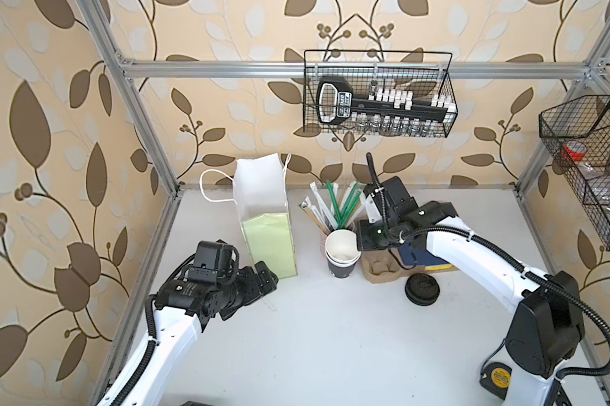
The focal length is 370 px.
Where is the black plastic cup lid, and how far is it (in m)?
(421, 289), 0.963 m
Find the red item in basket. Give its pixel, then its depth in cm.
(571, 149), 87.8 cm
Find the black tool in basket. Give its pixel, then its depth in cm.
(336, 104), 86.1 cm
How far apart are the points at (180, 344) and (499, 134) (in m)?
1.039
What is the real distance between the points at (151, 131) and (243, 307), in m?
0.675
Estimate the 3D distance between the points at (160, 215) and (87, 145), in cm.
40.6
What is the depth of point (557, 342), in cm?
49.2
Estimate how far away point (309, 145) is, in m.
1.131
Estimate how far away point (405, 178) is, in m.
1.226
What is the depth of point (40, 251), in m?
0.707
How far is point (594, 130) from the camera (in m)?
0.895
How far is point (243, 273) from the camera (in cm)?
72.4
